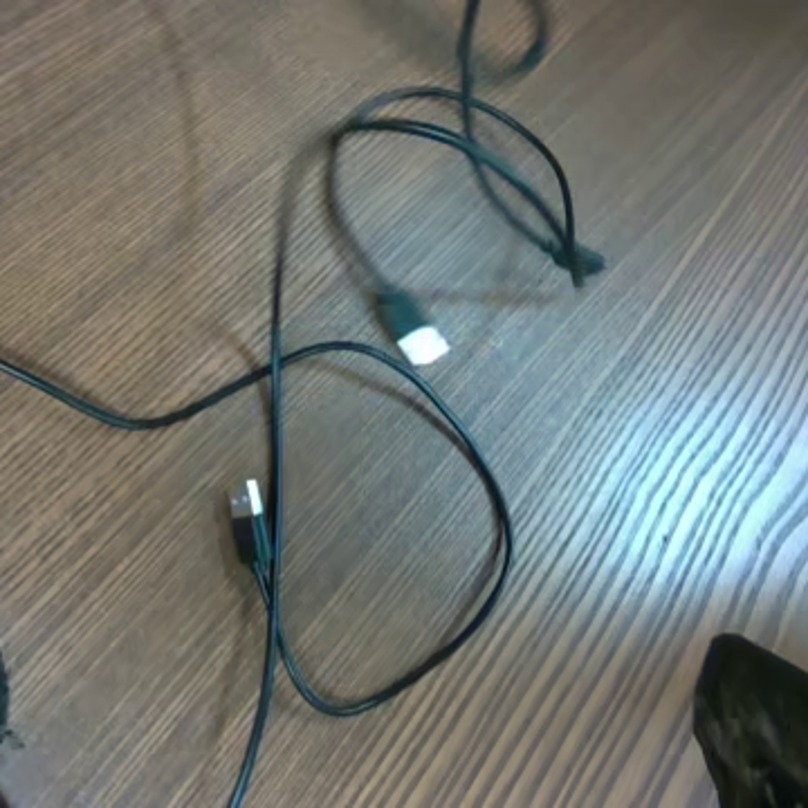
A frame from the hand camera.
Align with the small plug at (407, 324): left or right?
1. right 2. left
1. right
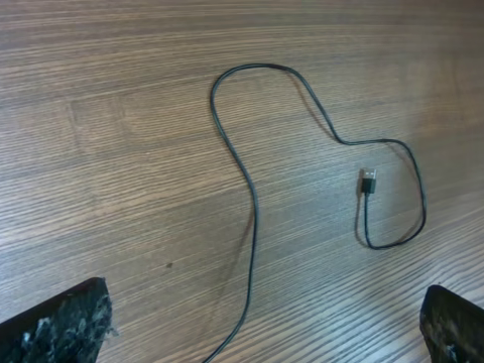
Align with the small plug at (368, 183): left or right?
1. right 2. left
1. right
